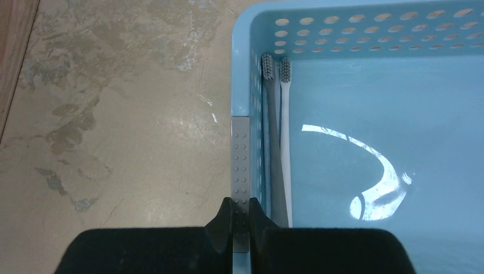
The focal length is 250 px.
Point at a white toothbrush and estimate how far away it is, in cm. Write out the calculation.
Position in the image: (286, 62)
Opposite edges: (285, 57), (286, 204)
Span in pixels = sqrt((286 - 285)^2 + (204 - 57)^2) = 147 px
Actual span: about 12.4 cm
Distance = focal length * actual span / span in pixels = 250 * 12.4 / 147 = 21.1 cm
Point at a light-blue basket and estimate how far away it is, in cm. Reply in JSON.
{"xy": [385, 55], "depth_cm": 20.7}
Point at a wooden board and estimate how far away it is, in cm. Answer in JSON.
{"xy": [17, 16], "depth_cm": 24.0}
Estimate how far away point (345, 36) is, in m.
0.174
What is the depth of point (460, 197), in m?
0.201
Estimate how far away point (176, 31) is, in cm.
23.4
